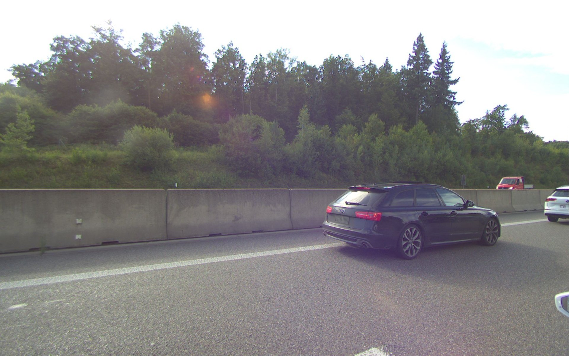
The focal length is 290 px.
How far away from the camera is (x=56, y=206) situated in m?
6.03

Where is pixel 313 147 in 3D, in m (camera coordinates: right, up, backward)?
(3.59, 4.11, -38.35)

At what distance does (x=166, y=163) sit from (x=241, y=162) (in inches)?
289

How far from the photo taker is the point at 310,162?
36558 mm

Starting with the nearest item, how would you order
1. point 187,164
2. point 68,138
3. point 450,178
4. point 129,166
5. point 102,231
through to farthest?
point 102,231 → point 129,166 → point 187,164 → point 68,138 → point 450,178

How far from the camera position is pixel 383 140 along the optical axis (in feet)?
154

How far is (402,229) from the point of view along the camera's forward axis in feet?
18.8

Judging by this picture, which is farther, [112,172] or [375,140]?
[375,140]

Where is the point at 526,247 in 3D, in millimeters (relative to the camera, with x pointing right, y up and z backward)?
(5476, -1483, -6657)

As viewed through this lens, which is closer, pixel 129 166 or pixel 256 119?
pixel 129 166

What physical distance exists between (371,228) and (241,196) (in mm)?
3941

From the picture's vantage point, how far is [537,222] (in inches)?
434

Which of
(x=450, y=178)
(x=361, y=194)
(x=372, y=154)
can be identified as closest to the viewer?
(x=361, y=194)

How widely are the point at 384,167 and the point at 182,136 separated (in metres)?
30.3

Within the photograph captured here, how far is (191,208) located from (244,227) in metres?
1.52

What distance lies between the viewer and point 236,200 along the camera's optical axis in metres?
8.00

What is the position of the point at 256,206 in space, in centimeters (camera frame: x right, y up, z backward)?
(-85, -72, -827)

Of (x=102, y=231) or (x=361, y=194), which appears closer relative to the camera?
(x=361, y=194)

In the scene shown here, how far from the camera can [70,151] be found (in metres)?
25.2

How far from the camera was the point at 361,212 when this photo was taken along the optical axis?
18.0 feet

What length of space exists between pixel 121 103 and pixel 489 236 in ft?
123

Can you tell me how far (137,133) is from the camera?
26589mm

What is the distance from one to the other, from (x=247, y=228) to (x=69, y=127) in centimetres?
3392
